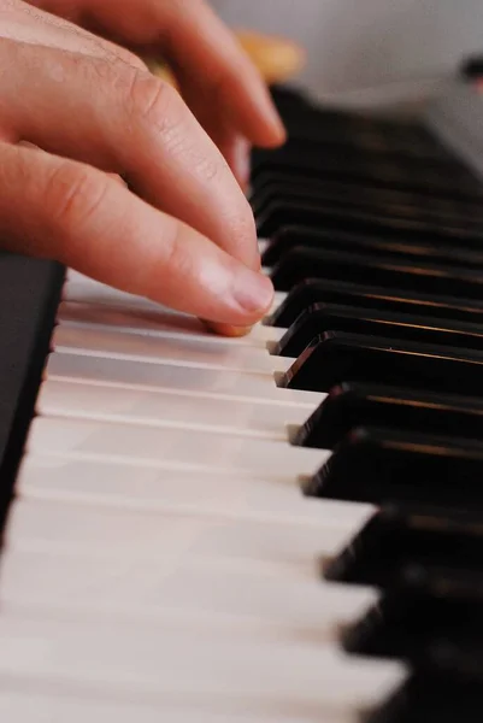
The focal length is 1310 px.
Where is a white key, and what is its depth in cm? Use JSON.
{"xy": [180, 491], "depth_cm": 19.1}
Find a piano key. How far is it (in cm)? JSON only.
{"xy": [174, 528], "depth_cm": 18.3}
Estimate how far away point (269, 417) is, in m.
0.213
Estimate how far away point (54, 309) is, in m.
0.239
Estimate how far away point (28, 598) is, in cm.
16.9
